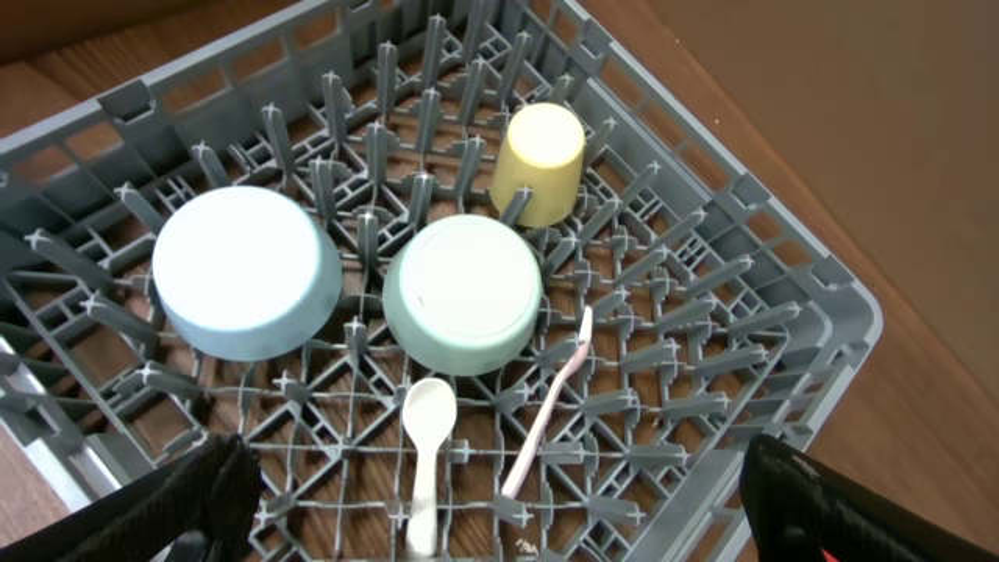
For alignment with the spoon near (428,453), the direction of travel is left.
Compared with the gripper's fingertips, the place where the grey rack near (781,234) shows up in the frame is higher.
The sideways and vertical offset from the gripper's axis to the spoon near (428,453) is 5.2 centimetres to the left and 19.6 centimetres down.
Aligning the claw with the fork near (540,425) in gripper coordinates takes 2.9 centimetres to the right and 19.0 centimetres down.
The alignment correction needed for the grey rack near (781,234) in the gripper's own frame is 23.8 centimetres to the right and 8.1 centimetres down.
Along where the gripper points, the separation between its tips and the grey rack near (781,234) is 33.3 centimetres.
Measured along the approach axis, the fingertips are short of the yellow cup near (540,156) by 30.1 centimetres.
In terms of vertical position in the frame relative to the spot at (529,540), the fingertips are further up.
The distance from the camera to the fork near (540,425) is 37.8 centimetres.
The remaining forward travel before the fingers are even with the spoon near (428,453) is 19.8 centimetres.
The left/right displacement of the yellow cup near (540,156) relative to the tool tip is 2.8 centimetres to the right.
